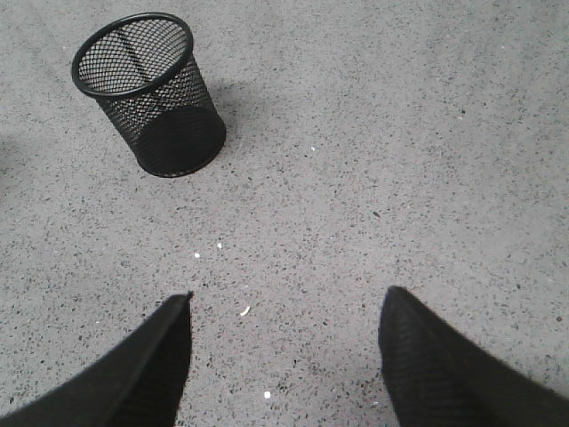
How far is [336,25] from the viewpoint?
1.459 feet

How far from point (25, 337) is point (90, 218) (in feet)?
0.321

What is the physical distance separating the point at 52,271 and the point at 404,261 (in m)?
0.259

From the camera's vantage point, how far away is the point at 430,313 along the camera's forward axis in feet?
0.320

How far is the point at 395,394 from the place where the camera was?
10.5 cm

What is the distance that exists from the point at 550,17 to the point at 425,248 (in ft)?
0.887

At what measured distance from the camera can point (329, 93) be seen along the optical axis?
393 mm

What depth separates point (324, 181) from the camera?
33.9 centimetres

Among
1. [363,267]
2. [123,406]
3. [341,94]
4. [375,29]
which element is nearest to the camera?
[123,406]

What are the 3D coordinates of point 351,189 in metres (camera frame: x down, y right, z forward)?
(-0.012, 0.049, 0.332)

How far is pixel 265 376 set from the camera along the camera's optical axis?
267 millimetres

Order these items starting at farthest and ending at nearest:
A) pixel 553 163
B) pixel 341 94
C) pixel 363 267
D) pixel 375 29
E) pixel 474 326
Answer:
pixel 375 29
pixel 341 94
pixel 553 163
pixel 363 267
pixel 474 326

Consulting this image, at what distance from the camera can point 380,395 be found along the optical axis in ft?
0.824

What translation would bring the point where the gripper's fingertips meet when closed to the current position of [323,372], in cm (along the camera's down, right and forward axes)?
(6.9, 2.1, 14.6)

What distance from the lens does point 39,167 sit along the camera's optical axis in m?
0.395

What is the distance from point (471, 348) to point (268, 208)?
0.257 metres

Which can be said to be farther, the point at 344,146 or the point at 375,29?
the point at 375,29

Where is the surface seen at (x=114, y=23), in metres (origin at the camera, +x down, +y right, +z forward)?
(-0.136, -0.131, 0.331)

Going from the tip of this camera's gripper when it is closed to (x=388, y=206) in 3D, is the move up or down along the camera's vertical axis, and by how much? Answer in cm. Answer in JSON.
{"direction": "up", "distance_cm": 3.0}

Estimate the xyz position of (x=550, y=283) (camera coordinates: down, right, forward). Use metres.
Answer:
(0.049, 0.162, 0.271)

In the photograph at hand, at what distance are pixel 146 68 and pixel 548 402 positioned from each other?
36.8 centimetres

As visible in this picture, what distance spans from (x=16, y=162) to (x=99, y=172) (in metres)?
0.088

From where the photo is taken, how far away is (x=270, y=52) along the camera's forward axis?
43.7 centimetres

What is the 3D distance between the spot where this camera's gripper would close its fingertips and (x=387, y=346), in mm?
26

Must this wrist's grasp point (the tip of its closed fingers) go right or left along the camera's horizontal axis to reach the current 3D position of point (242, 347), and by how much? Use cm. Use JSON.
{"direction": "left", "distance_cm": 3.0}

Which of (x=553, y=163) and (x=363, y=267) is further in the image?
(x=553, y=163)
